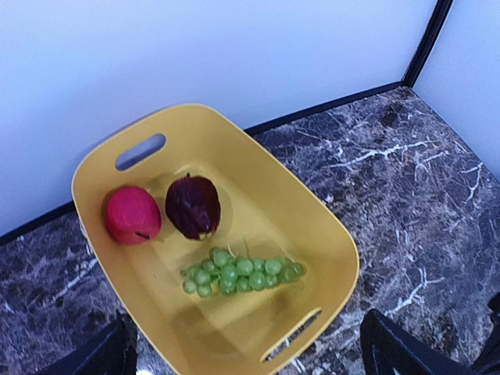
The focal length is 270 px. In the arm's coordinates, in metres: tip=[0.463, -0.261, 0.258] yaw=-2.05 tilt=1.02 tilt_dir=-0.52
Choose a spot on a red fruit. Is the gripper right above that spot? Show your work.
Red fruit: at (133, 211)
Where the gripper would land: (237, 343)
Gap right in the picture ≈ -0.130 m
Gap up in the picture ≈ 0.144 m
Picture right, in the arm's axes = (cos(yaw), sin(yaw)) = (cos(-2.05), sin(-2.05)) = (-0.461, -0.887)
Picture up, in the arm's axes = (-sin(yaw), cos(yaw)) = (0.887, -0.461)
Move = gap right * picture right + gap up * picture up = -0.130 * (-0.461, -0.887) + 0.144 * (0.887, -0.461) = (0.188, 0.049) m
New position = tip + move = (0.463, -0.261) + (0.188, 0.049) = (0.651, -0.212) m
Distance to move = sqrt(0.188^2 + 0.049^2) = 0.194 m
Lined up (within 0.02 m)? 0.194 >= 0.02, so no
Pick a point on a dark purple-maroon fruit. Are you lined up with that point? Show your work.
Dark purple-maroon fruit: at (191, 202)
Where the gripper would land: (237, 343)
Gap right in the picture ≈ -0.056 m
Gap up in the picture ≈ 0.156 m
Picture right, in the arm's axes = (cos(yaw), sin(yaw)) = (cos(-2.05), sin(-2.05)) = (-0.461, -0.887)
Picture up, in the arm's axes = (-sin(yaw), cos(yaw)) = (0.887, -0.461)
Move = gap right * picture right + gap up * picture up = -0.056 * (-0.461, -0.887) + 0.156 * (0.887, -0.461) = (0.164, -0.022) m
New position = tip + move = (0.463, -0.261) + (0.164, -0.022) = (0.627, -0.283) m
Distance to move = sqrt(0.164^2 + (-0.022)^2) = 0.165 m
Lined up (within 0.02 m)? 0.165 >= 0.02, so no
